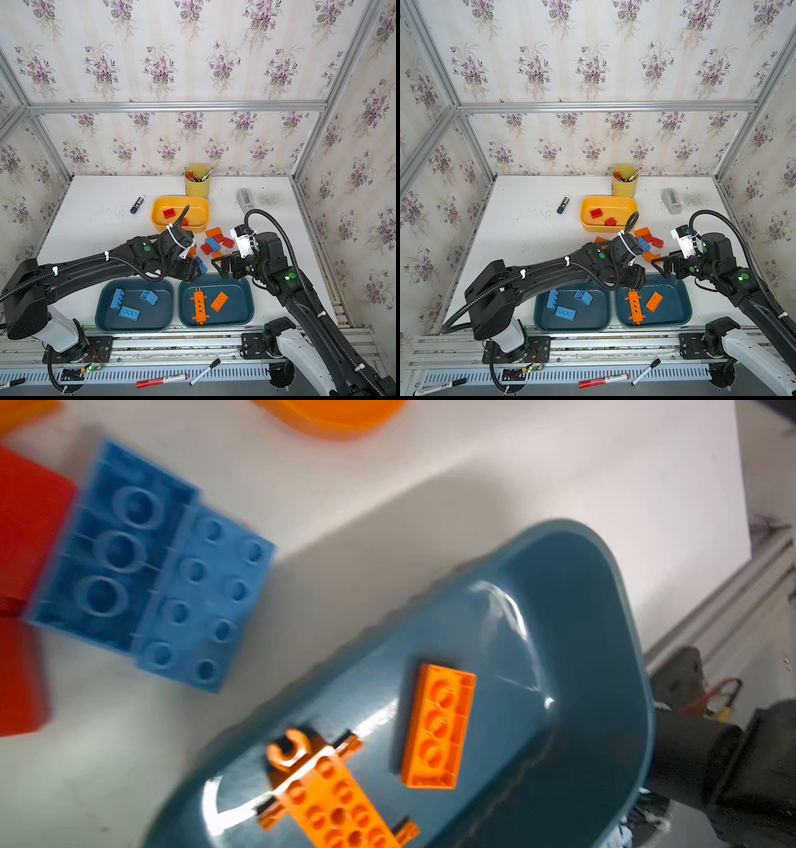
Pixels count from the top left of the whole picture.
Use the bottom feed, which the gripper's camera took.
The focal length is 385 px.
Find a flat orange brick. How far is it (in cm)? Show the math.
Location: (438, 727)
Edges: (427, 789), (449, 668)
Apparent span = √((449 - 427)² + (789 - 668)²) = 123 px
Real span ≈ 6.6 cm
Depth = focal length × real span / apparent span = 385 × 6.6 / 123 = 20.7 cm
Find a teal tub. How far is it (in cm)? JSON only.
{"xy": [604, 661], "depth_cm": 22.5}
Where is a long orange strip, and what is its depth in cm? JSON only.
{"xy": [350, 839], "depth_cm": 19.6}
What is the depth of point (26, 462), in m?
0.116
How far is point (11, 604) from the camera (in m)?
0.123
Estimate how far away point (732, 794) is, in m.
0.233
